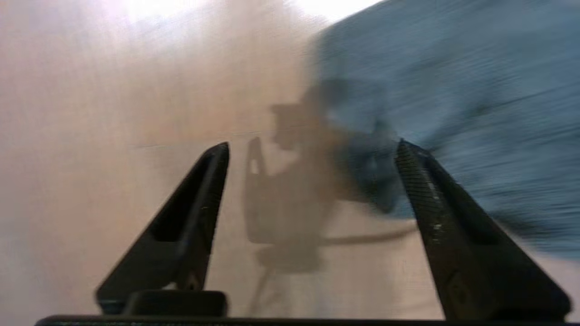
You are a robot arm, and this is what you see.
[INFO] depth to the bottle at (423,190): not in this picture
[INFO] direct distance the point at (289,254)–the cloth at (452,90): 150 mm
